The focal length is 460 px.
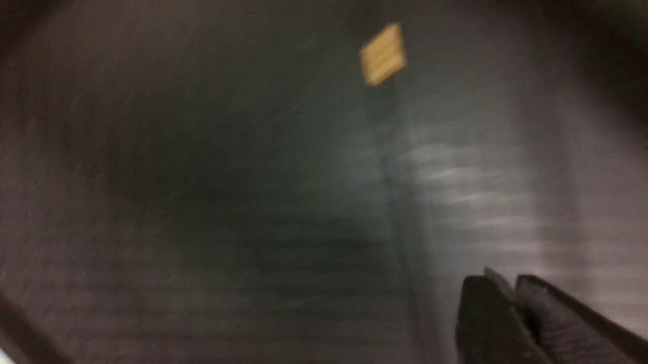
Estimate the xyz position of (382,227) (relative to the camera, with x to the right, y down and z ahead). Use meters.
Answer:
(0.022, 0.017, 0.208)

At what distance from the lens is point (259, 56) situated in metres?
0.219

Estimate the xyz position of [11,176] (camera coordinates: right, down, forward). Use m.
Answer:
(-0.153, -0.007, 0.218)

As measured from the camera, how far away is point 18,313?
0.214m

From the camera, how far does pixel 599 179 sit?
207mm

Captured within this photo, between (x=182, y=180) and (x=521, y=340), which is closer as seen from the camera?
(x=521, y=340)

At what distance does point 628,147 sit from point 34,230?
10.81 inches

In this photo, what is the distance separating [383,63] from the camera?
0.216m

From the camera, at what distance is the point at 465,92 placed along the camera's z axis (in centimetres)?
21.4

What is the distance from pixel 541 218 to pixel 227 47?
0.166 m

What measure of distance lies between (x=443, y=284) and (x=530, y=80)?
10.2 cm

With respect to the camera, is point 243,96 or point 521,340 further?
point 243,96

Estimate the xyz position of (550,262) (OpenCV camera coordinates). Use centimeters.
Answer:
(9.6, 3.2, 20.3)

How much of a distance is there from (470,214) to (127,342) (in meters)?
0.166

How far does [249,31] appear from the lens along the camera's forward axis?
0.726 feet

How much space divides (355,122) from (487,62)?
6.8 centimetres

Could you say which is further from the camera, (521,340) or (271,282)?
(271,282)

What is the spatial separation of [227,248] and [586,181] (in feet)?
0.541

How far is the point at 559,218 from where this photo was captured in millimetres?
205

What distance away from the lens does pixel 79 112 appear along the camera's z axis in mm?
219

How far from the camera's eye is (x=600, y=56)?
21.0 cm
